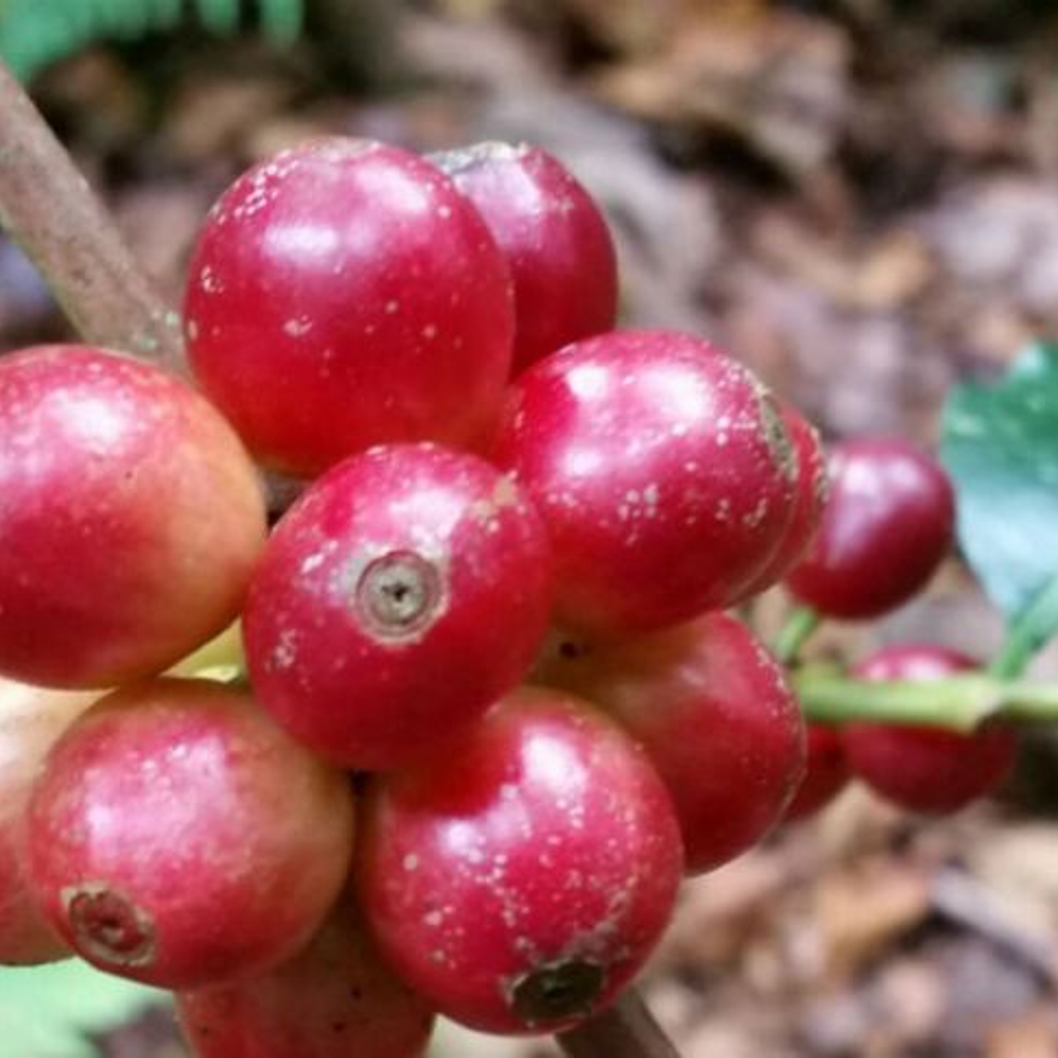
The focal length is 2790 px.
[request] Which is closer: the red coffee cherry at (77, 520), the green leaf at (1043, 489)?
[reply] the red coffee cherry
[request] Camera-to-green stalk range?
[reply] about 147 mm
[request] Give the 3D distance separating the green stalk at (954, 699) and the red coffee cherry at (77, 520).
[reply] about 62 mm
